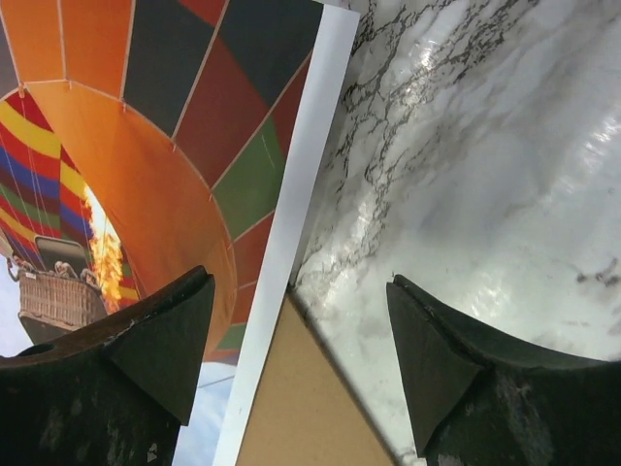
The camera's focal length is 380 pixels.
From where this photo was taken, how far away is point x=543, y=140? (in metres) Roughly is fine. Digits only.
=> 0.14
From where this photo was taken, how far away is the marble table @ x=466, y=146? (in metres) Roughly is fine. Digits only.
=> 0.15
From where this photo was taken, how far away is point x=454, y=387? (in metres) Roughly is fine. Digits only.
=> 0.08
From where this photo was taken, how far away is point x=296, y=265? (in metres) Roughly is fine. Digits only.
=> 0.19
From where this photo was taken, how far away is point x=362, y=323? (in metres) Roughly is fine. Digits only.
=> 0.19
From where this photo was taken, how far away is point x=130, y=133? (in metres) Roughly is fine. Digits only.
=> 0.20
